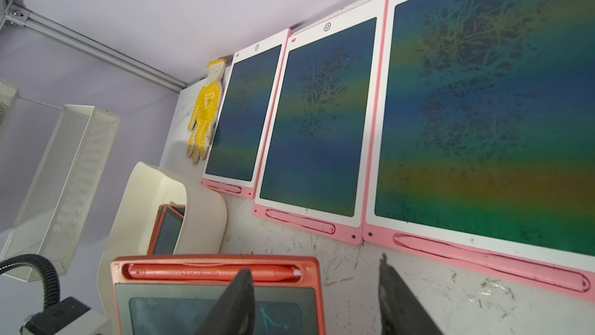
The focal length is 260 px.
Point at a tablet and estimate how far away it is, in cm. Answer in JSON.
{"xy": [252, 78], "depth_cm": 50.9}
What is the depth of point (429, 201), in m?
0.228
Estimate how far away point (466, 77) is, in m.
0.237
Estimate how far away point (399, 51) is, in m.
0.294
